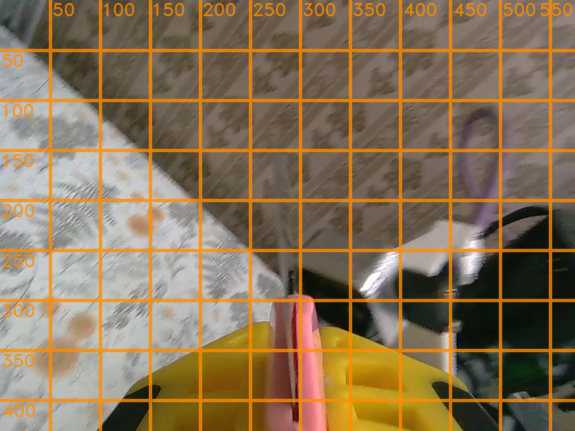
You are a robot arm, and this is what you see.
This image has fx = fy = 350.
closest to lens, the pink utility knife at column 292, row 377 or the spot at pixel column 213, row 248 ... The pink utility knife at column 292, row 377
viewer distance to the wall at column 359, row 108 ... 57.3 centimetres
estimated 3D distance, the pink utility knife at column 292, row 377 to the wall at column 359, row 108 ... 56.8 centimetres
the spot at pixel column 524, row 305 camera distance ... 17.2 centimetres
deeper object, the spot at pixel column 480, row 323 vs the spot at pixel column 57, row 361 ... The spot at pixel column 57, row 361
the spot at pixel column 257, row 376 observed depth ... 6.7 centimetres
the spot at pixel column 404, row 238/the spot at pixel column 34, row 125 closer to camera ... The spot at pixel column 34, row 125
